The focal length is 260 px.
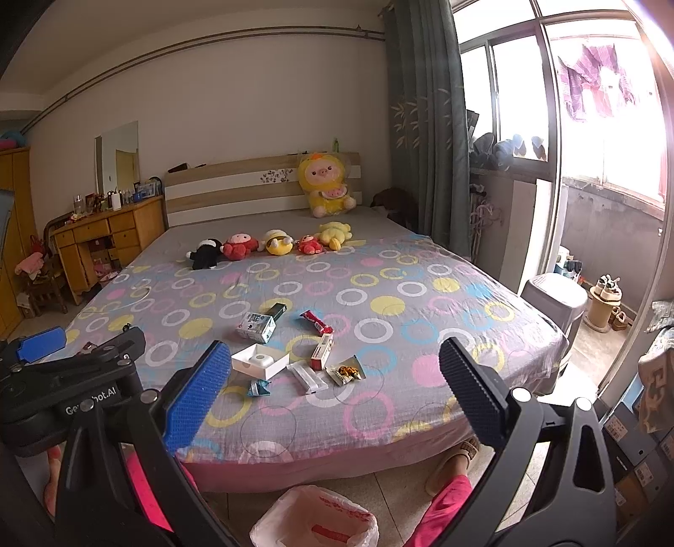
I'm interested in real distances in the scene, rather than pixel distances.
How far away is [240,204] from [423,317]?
186.3 cm

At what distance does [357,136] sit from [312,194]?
0.777m

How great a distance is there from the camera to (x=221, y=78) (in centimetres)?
167.6

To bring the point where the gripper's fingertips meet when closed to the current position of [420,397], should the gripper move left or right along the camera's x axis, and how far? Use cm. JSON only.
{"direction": "right", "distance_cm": 16.6}

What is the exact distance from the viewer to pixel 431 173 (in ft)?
4.977

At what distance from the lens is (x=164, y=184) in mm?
1839

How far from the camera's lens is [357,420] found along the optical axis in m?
0.424

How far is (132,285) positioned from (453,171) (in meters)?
1.836

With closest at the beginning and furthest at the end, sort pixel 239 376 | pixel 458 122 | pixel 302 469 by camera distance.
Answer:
pixel 302 469
pixel 239 376
pixel 458 122

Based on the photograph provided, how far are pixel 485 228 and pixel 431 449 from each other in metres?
1.369

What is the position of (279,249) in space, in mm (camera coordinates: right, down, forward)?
(-272, -100, 1210)

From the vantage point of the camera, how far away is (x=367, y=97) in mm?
2011

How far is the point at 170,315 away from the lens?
0.751 m

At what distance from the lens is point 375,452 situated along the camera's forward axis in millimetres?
400

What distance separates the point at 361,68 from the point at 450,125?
1286 mm

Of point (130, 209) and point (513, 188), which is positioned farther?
point (130, 209)

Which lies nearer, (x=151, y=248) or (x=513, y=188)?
(x=513, y=188)

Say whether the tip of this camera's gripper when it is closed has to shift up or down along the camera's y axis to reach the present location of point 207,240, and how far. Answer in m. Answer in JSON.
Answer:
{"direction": "up", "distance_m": 0.194}

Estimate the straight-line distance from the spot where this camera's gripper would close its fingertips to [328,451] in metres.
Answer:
0.381

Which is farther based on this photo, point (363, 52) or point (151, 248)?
point (363, 52)

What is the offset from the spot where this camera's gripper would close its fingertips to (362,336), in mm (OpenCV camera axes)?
(66, 137, 533)

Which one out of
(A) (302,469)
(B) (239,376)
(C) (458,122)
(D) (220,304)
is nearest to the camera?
(A) (302,469)

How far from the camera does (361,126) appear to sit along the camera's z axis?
211.5cm

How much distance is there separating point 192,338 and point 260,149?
187.6 cm

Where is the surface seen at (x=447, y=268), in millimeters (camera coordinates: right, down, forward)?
(460, -7, 1016)

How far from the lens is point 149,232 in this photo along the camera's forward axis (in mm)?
1702

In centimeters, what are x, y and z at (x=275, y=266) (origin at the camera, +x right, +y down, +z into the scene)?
(-27.0, -1.9, 112.0)
